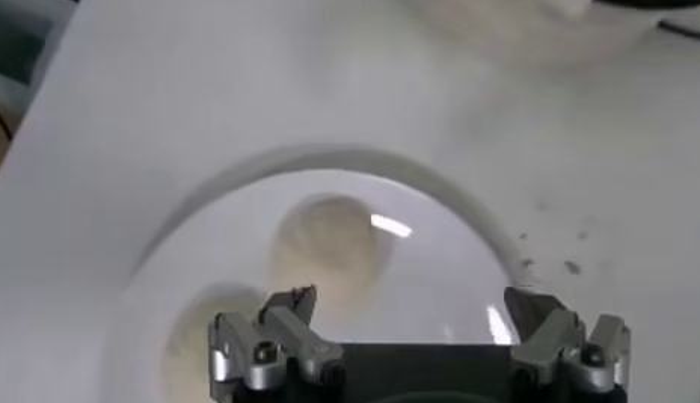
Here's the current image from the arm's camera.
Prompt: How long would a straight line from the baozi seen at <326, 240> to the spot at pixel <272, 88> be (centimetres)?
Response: about 12.7 cm

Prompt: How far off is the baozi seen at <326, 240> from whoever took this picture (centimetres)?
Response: about 38.4 cm

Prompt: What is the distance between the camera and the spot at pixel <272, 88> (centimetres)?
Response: about 39.8 cm

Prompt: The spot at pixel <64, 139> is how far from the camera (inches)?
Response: about 15.1 in

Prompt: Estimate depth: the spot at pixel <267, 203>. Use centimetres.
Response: about 37.3 cm

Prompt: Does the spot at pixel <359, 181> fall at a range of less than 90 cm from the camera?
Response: yes

